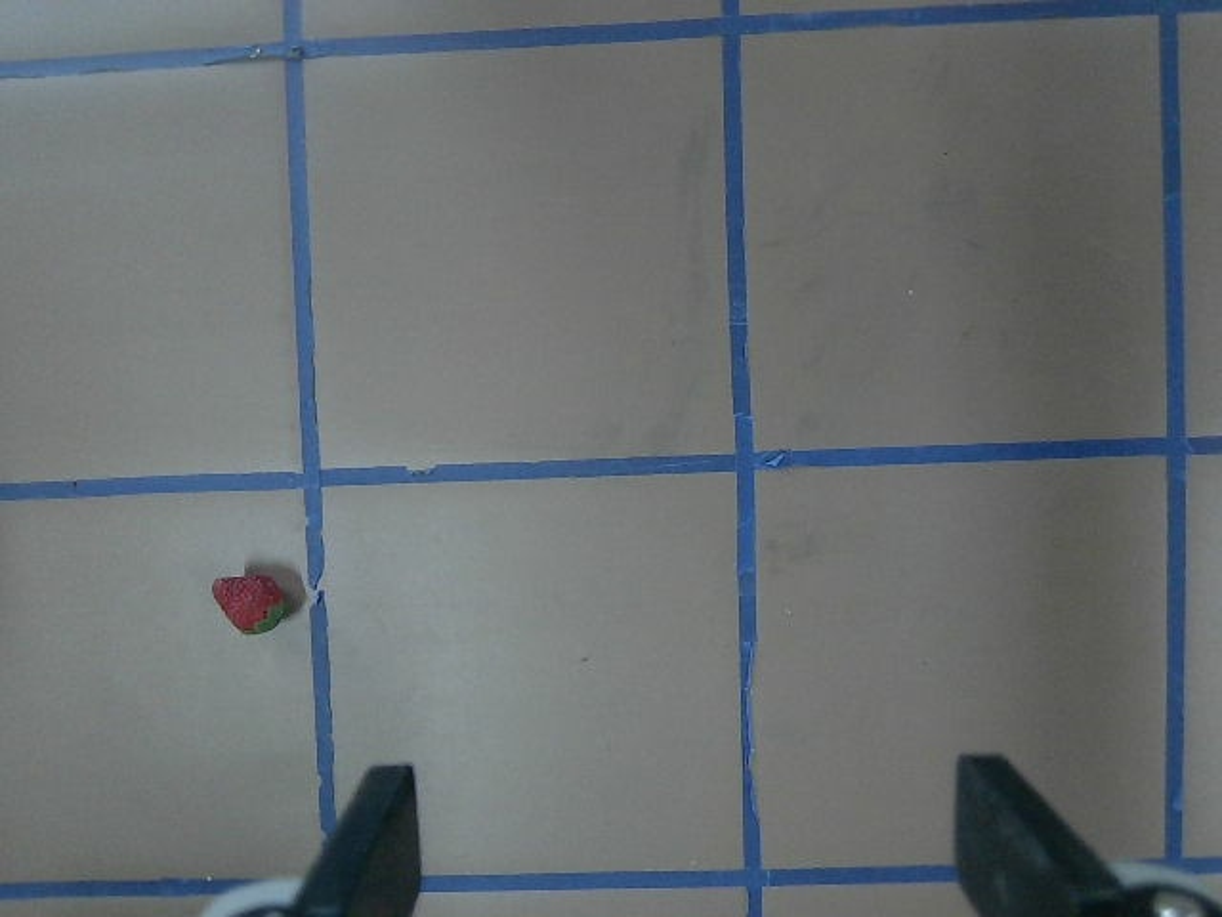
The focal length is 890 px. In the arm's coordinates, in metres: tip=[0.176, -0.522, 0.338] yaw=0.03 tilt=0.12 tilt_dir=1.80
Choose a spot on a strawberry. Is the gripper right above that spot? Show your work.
Strawberry: pixel (252, 602)
Where the gripper would land: (658, 573)
Offset right in the picture: about -0.218 m
Offset up in the picture: about -0.009 m
Picture right, in the arm's axes = (cos(yaw), sin(yaw)) = (cos(0.03), sin(0.03)) = (1.000, 0.030)
Picture up, in the arm's axes = (-sin(yaw), cos(yaw)) = (-0.030, 1.000)
Move = offset right * picture right + offset up * picture up = -0.218 * (1.000, 0.030) + (-0.009) * (-0.030, 1.000) = (-0.218, -0.016) m
Goal = tip + move = (0.176, -0.522) + (-0.218, -0.016) = (-0.042, -0.538) m
Distance to move = sqrt((-0.218)^2 + (-0.016)^2) = 0.219 m
Lined up (within 0.02 m)? 0.219 >= 0.02, so no
